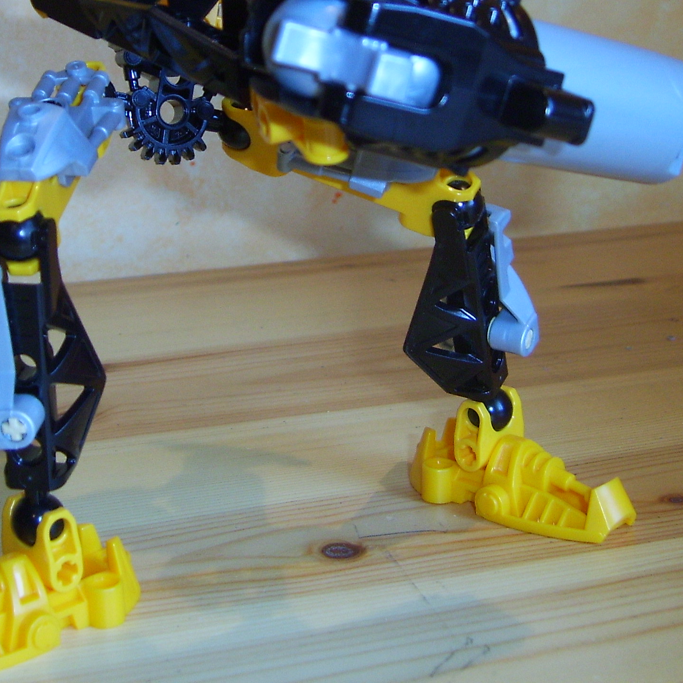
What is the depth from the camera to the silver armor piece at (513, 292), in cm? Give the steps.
Edges: (510, 210), (511, 353)
True size parallel to the image plane ~ 3.0 cm
Size in pixels = sqrt((511 - 510)**2 + (353 - 210)**2) = 143 px
Focal length ~ 1600 px
Distance from the camera = focal length * true size / size in pixels = 1600 * 3.0 / 143 = 33.6 cm
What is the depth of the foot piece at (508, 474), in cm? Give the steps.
Edges: (418, 443), (635, 511)
True size parallel to the image plane ~ 5.1 cm
Size in pixels = sqrt((635 - 418)**2 + (511 - 443)**2) = 227 px
Distance from the camera = focal length * true size / size in pixels = 1600 * 5.1 / 227 = 35.9 cm
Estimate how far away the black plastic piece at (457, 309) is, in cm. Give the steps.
Edges: (479, 195), (503, 423)
True size parallel to the image plane ~ 4.9 cm
Size in pixels = sqrt((503 - 479)**2 + (423 - 195)**2) = 229 px
Distance from the camera = focal length * true size / size in pixels = 1600 * 4.9 / 229 = 34.2 cm
